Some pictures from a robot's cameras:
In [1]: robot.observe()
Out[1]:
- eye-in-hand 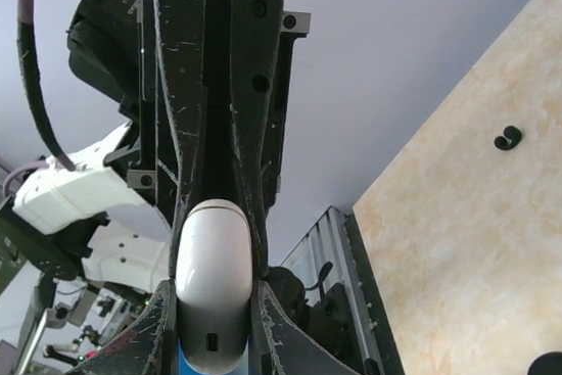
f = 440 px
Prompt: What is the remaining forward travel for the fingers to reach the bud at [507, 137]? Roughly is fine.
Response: 29 cm.

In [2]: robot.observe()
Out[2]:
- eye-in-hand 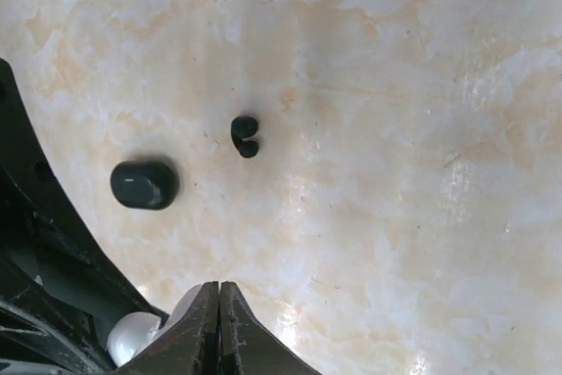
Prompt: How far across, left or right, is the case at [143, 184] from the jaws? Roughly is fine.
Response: Left 6 cm.

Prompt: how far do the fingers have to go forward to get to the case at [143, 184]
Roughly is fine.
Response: 16 cm.

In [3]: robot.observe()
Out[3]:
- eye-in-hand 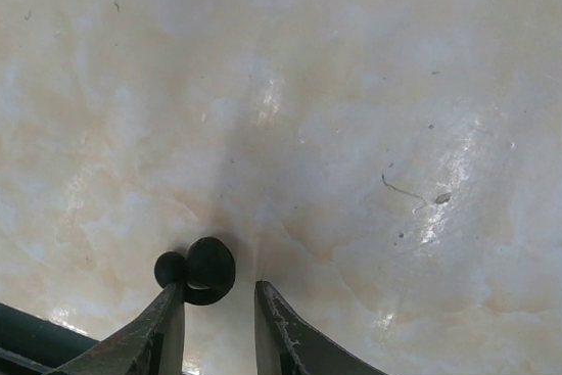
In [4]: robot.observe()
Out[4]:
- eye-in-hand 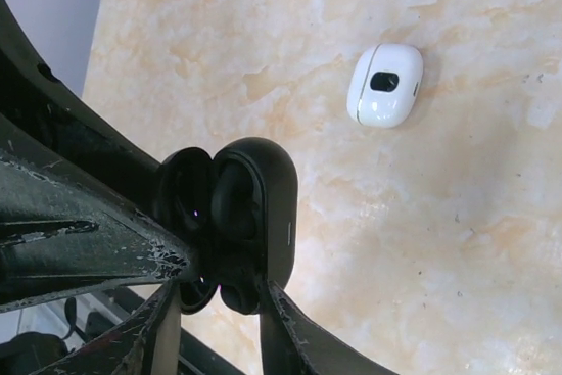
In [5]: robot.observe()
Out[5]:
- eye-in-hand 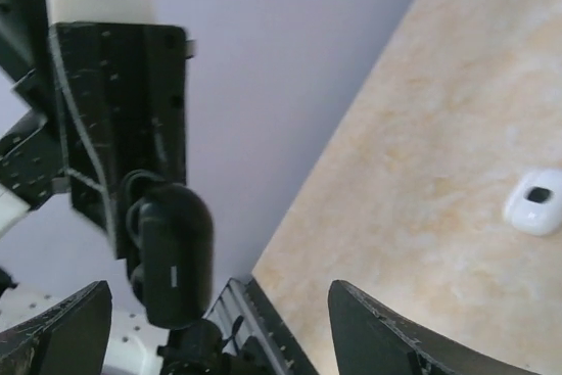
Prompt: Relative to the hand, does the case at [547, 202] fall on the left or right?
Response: Right.

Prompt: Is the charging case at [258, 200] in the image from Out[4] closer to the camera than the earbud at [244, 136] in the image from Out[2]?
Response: Yes.

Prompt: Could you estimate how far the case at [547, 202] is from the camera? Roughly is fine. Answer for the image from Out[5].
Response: 32 cm.

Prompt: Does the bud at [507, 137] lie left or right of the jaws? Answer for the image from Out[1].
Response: Right.

